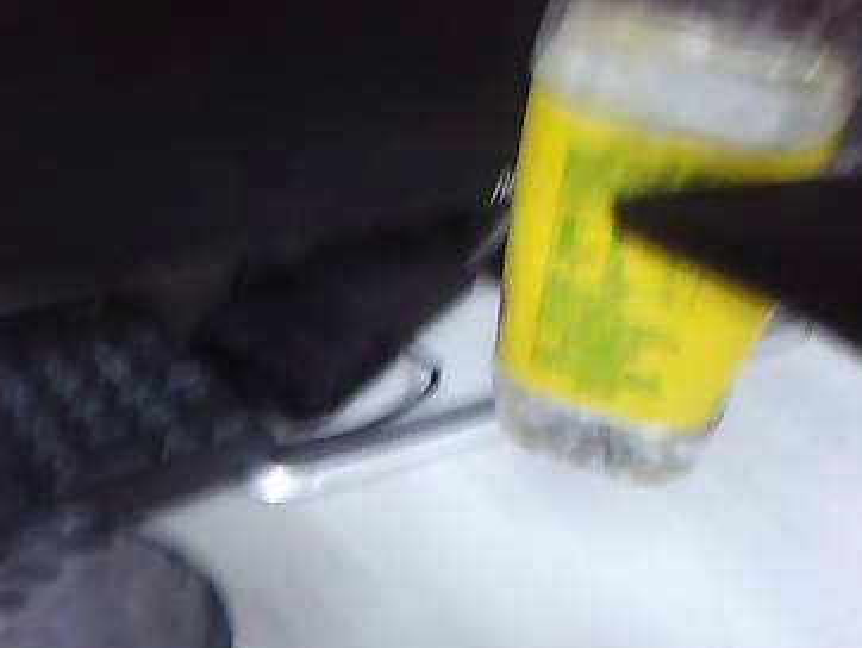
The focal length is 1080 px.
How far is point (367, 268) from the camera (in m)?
0.500
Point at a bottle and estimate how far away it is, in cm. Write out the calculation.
Position in the image: (703, 27)
Edges: (533, 67), (843, 121)
Size in pixels = sqrt((843 - 533)**2 + (121 - 67)**2) = 315 px
True size ~ 6.2 cm
Depth = focal length * true size / size in pixels = 1080 * 6.2 / 315 = 21.3 cm
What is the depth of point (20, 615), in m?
0.252
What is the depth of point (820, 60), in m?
0.206
